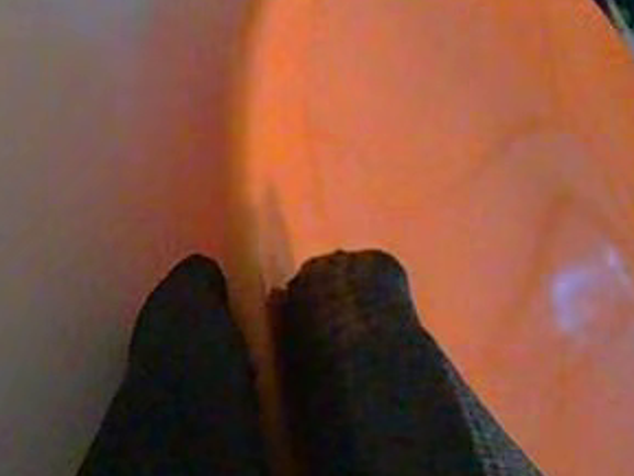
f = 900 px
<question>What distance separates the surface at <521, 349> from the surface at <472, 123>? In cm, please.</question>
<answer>4.3 cm</answer>
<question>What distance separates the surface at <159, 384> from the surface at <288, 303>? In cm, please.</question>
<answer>2.1 cm</answer>
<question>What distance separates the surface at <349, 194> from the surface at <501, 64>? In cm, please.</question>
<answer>6.8 cm</answer>
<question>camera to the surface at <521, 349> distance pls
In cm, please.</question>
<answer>16.8 cm</answer>
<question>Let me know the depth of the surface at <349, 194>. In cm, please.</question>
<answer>13.5 cm</answer>
